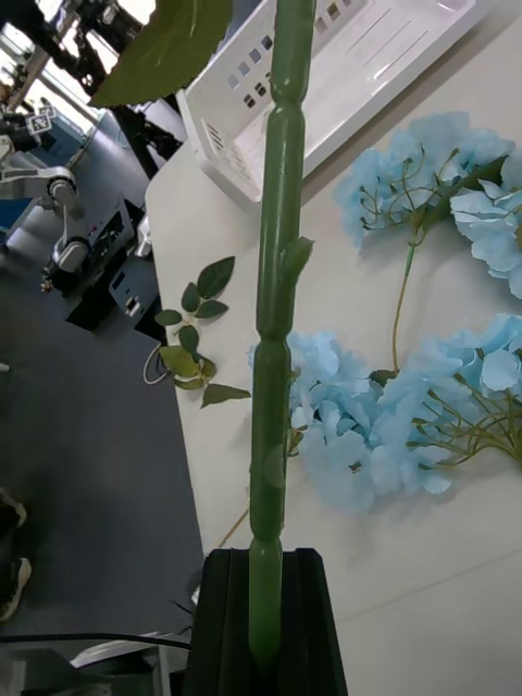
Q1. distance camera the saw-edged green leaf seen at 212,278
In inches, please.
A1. 24.7 in

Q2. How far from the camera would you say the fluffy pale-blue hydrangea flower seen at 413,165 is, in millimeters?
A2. 384 mm

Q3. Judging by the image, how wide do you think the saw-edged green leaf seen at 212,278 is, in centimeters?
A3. 6.4 cm

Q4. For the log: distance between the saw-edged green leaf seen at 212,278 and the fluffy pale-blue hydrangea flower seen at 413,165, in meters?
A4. 0.325 m

